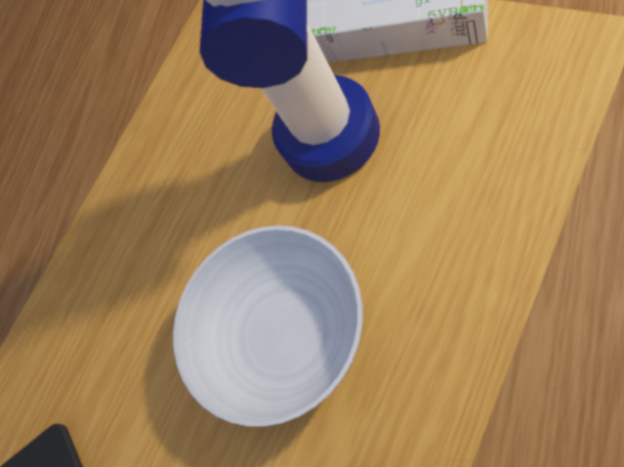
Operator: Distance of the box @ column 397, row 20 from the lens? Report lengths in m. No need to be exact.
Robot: ~0.51 metres.
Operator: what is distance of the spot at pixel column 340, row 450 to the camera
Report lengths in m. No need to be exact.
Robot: ~0.43 metres.
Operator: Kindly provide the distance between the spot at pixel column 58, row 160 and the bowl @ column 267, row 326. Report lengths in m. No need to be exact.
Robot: ~0.31 metres.
